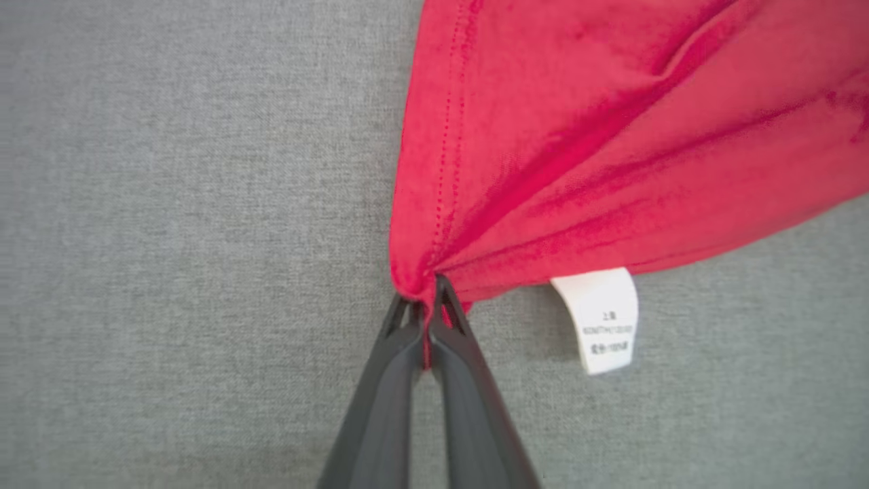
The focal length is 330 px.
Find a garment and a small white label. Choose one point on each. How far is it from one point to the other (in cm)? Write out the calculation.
Garment: at (635, 131), depth: about 10.9 cm
Small white label: at (599, 293), depth: about 9.8 cm
Offset in the image plane: about 5.5 cm
Depth offset = 10.9 - 9.8 = 1.1 cm
Straight-line distance = sqrt(offset in the image plane^2 + depth offset^2) = sqrt(5.5^2 + 1.1^2) = 5.6 cm
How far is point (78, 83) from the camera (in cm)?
12.4
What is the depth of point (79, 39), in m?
0.13
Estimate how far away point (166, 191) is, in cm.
11.3
